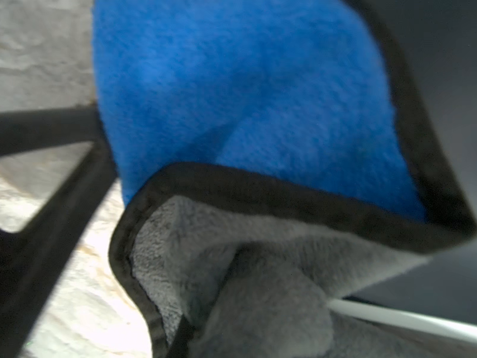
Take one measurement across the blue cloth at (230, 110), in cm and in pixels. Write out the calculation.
Real size ~ 11.3 cm
Opposite edges: (99, 110), (393, 110)
Size in pixels = 393 - 99 = 294 px
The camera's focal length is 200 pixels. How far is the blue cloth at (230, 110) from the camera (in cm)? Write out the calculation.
Distance = focal length * real size / size in pixels = 200 * 11.3 / 294 = 7.7 cm
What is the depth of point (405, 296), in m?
0.083
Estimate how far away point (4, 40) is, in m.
0.094
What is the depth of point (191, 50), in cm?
7.5
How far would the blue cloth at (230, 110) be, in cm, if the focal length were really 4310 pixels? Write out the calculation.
Distance = focal length * real size / size in pixels = 4310 * 11.3 / 294 = 165.7 cm
